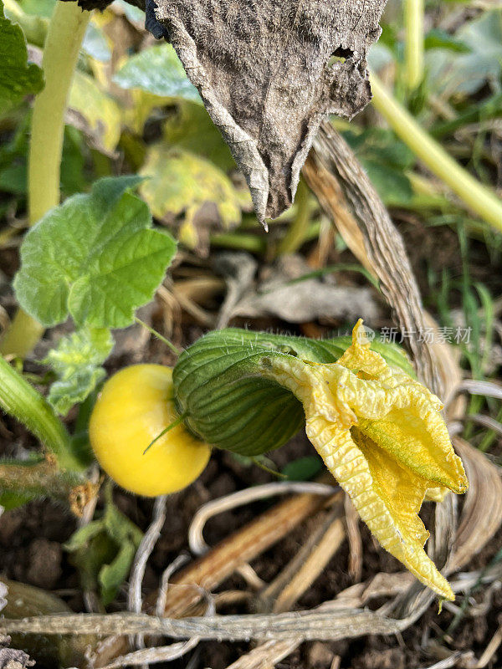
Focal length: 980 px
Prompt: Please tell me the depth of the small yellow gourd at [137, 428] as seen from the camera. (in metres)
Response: 0.346

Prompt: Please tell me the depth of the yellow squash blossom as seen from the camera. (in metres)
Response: 0.293

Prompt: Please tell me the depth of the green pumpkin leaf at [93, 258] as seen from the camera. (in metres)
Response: 0.371

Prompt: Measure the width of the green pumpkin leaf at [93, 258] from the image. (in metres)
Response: 0.059

